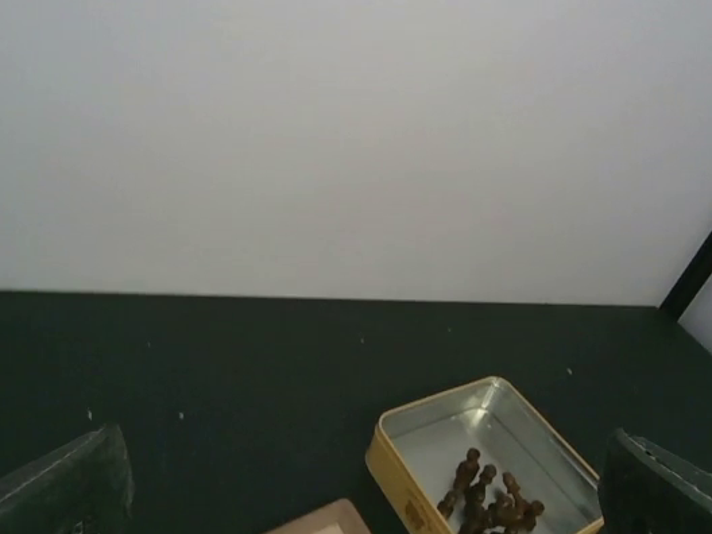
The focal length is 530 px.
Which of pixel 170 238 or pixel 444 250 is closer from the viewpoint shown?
pixel 170 238

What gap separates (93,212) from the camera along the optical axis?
62.7 cm

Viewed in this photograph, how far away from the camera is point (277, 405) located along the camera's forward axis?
1.874 feet

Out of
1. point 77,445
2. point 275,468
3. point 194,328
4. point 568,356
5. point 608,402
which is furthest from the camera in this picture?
point 568,356

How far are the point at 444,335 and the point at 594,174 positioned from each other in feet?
1.07

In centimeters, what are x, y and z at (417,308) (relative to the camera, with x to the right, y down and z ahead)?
(9.1, 6.1, 78.1)

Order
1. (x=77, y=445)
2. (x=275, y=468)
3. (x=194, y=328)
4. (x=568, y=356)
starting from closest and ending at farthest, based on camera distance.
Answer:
(x=77, y=445), (x=275, y=468), (x=194, y=328), (x=568, y=356)

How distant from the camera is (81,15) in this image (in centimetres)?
51.1

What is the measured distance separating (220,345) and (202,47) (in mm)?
329

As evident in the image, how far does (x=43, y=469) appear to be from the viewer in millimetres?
74

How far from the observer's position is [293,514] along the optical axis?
1.544 ft

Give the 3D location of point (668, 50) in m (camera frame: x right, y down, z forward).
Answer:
(0.405, -0.281, 0.681)

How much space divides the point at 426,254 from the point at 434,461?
0.33m

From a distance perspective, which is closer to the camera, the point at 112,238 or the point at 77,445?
the point at 77,445

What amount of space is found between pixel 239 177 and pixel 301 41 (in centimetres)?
17.4

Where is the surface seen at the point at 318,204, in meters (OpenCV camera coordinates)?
(-0.048, -0.081, 0.693)

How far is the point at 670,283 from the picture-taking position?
964 mm

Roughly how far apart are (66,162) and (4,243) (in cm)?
13.3

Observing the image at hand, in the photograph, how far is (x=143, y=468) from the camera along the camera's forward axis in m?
0.48

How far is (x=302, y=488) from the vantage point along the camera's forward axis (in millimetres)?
493

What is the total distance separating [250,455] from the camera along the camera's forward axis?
1.680 feet

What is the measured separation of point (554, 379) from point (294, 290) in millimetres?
383
